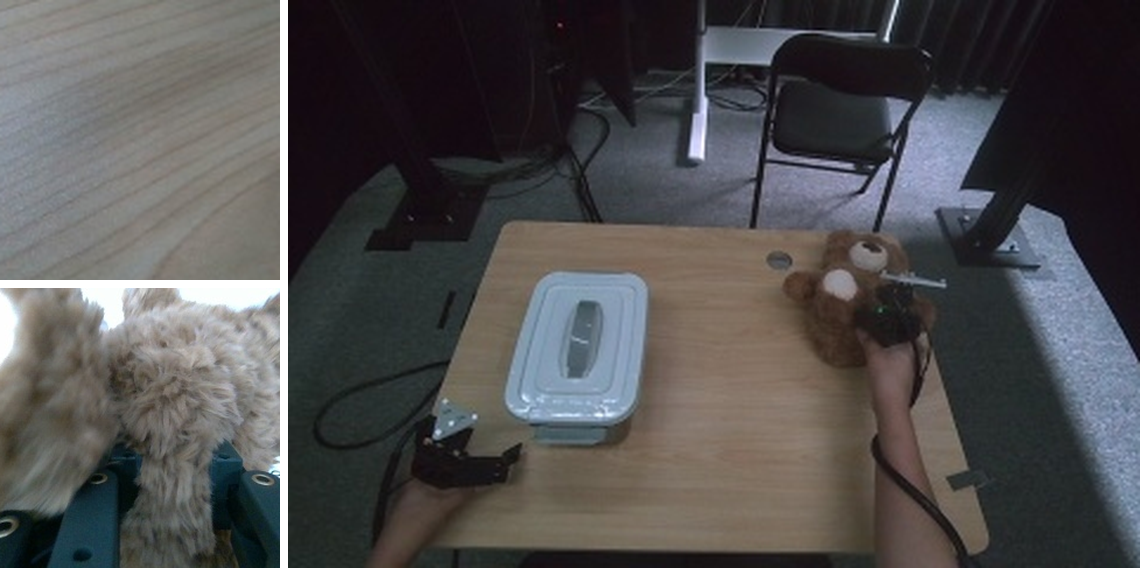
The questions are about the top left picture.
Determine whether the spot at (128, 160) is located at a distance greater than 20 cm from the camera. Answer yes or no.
No
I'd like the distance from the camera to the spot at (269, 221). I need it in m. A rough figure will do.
0.11 m
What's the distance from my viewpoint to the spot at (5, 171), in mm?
101 mm
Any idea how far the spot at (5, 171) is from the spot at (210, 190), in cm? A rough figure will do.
4 cm
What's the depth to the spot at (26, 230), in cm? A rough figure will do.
10 cm
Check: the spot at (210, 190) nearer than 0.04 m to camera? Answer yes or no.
No
